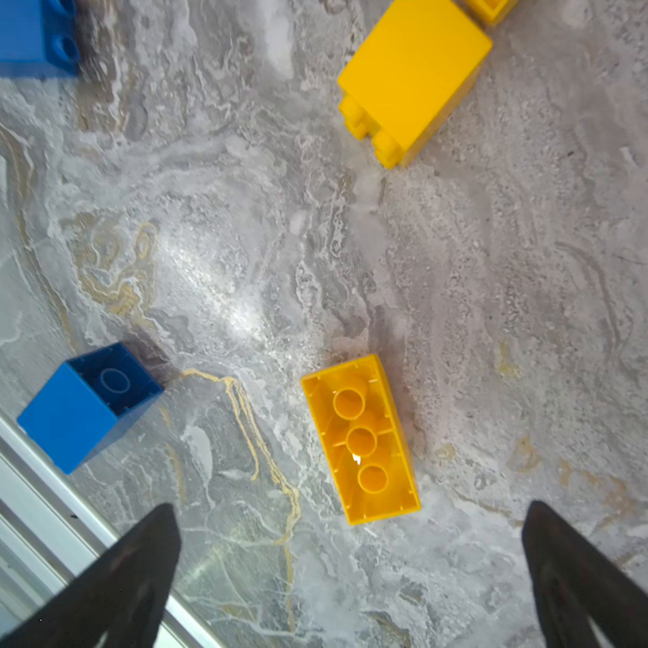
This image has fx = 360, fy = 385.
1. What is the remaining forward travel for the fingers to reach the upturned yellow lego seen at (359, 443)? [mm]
Roughly 52 mm.
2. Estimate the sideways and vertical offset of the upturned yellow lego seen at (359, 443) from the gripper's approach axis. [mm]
Right 5 mm, down 24 mm.
